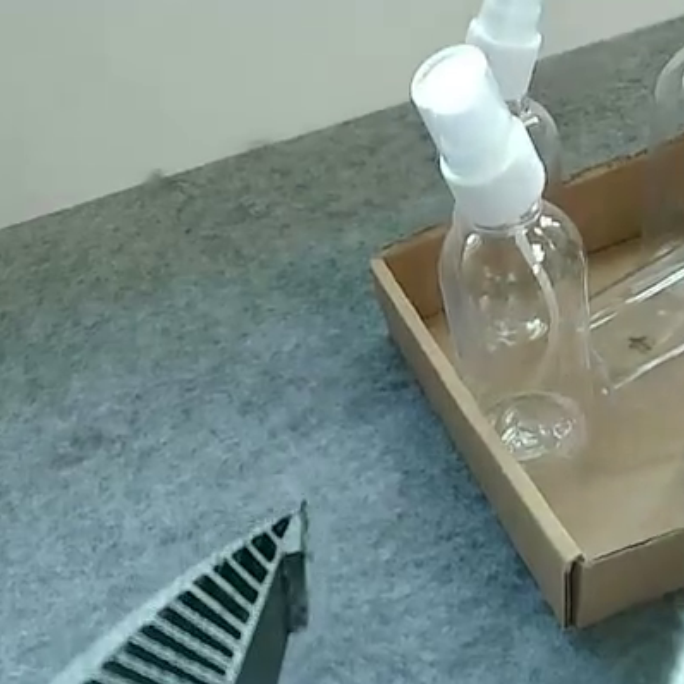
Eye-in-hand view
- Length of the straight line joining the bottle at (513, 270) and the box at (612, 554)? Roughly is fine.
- Estimated: 8 cm.
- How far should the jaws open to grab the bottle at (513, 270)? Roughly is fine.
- Roughly 4 cm.
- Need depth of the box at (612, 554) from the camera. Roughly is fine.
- The box at (612, 554) sits about 20 cm away.
